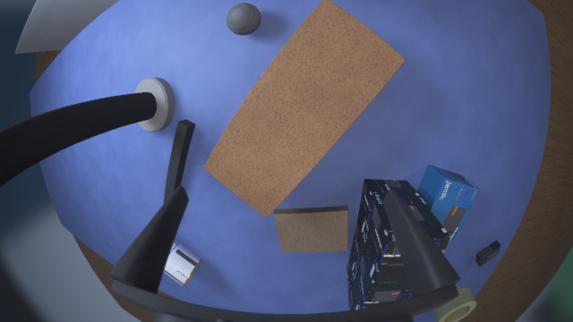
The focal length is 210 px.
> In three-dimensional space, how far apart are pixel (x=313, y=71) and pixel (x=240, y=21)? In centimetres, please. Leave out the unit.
11
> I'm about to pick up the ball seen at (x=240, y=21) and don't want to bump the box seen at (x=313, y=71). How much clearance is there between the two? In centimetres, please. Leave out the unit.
6
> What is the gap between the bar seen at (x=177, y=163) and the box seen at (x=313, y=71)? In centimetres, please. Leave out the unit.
6
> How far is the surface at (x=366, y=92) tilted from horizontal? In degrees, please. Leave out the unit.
0
